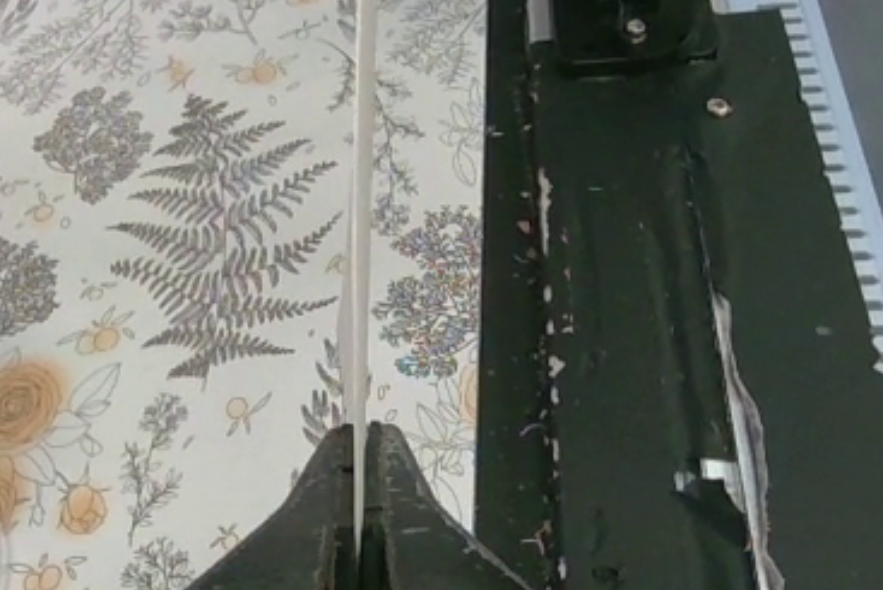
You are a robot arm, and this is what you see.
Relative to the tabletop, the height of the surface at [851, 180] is 0 millimetres.
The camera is 299 millimetres above the tabletop.
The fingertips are 165 millimetres off the tabletop.
